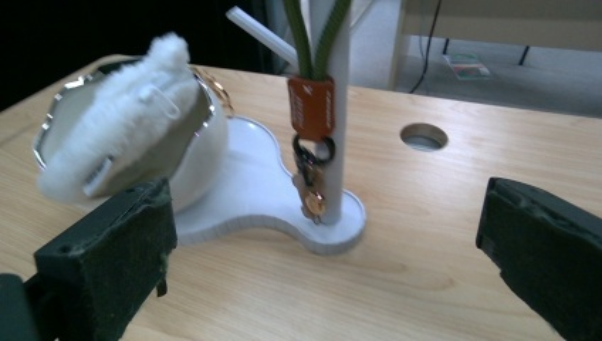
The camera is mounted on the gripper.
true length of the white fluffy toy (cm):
11.5
